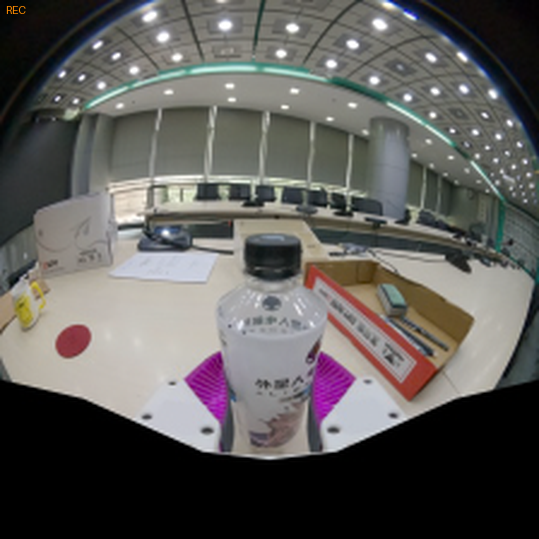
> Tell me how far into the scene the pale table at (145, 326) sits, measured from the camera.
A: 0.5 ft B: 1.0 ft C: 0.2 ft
B
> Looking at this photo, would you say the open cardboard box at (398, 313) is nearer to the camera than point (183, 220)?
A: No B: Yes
B
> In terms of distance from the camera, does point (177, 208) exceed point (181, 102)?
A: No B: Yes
A
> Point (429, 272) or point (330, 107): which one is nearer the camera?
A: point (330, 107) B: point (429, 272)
B
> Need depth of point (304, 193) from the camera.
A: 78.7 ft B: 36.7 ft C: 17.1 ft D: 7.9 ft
C
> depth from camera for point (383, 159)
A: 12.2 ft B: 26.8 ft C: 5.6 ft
A
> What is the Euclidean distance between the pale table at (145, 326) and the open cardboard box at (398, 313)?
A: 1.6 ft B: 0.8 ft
A
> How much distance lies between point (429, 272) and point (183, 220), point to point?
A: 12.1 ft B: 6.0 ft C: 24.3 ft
B
